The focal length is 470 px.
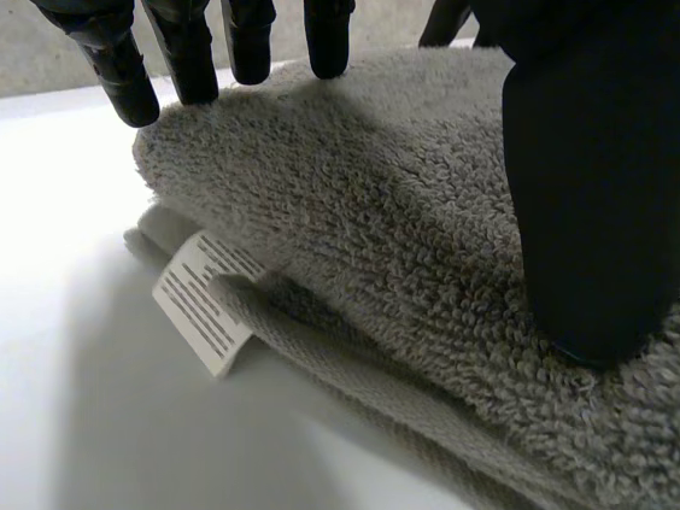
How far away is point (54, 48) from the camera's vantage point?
20.43 inches

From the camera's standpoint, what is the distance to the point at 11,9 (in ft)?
1.607

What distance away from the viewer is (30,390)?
9.22 inches

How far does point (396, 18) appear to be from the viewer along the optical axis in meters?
0.681

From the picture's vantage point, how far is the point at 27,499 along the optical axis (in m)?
0.184
